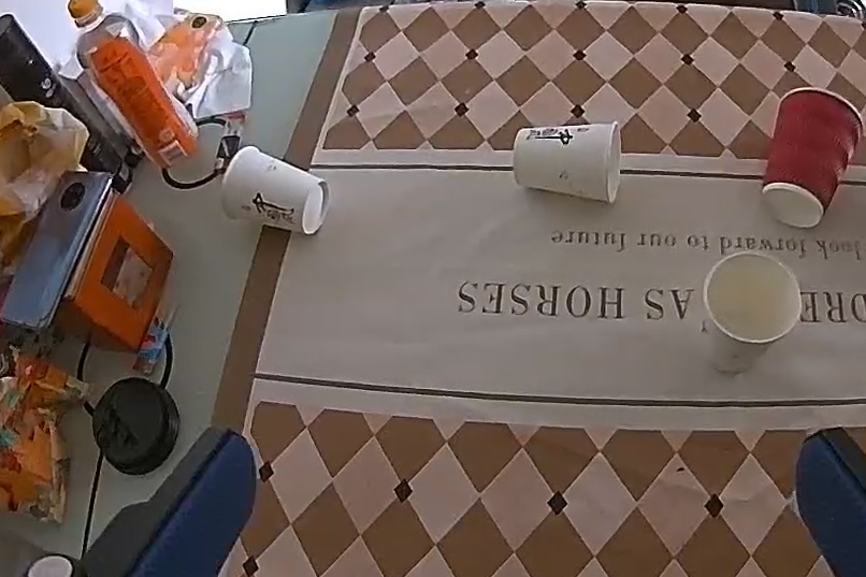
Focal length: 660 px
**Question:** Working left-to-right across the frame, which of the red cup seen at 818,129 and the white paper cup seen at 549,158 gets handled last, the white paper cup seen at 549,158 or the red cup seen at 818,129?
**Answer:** the red cup

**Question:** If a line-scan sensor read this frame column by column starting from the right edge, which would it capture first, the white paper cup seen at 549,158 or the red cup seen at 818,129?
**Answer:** the red cup

